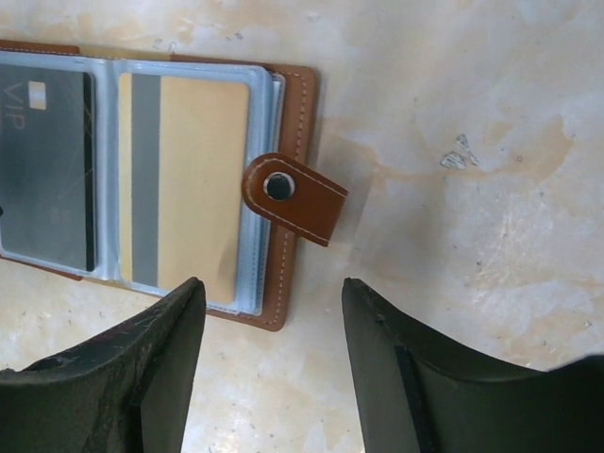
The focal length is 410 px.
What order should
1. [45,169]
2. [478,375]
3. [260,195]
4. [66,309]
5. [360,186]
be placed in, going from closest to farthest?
[478,375], [260,195], [360,186], [45,169], [66,309]

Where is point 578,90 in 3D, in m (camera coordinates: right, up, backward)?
(0.085, 0.042, -0.128)

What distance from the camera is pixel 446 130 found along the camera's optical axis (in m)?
0.140

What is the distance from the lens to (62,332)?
0.208 meters

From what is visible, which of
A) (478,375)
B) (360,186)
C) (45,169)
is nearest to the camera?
(478,375)

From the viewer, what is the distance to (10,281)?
20.9 cm

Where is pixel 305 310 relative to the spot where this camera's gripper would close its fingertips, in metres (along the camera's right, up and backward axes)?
(0.011, -0.013, -0.020)

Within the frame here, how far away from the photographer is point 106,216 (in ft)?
0.564

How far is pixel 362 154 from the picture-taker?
0.149 meters

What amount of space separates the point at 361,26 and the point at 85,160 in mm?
121

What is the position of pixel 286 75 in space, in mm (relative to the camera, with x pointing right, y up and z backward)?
(-6, 54, -145)

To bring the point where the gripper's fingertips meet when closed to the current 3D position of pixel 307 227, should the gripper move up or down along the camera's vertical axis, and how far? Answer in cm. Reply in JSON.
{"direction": "up", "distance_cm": 2.1}

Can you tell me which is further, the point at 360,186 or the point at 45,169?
the point at 45,169

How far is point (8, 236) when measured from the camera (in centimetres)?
18.7

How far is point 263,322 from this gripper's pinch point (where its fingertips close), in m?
0.033

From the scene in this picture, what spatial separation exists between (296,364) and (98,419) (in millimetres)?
123

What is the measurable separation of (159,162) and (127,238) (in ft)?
0.121

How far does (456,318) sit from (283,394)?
8.2 cm

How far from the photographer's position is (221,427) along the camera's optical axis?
7.65 inches

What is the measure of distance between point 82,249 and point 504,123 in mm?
175

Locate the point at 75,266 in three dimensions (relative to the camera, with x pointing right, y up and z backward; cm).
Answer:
(-10.3, -1.8, -18.1)

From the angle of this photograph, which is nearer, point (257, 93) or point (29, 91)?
point (257, 93)

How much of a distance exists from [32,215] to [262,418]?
0.141 meters

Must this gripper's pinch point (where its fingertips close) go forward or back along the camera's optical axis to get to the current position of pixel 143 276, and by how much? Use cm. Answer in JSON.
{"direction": "forward", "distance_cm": 2.3}

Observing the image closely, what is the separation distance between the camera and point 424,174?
0.476ft

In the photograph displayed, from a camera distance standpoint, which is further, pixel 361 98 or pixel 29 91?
pixel 29 91

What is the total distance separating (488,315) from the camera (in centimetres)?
15.0
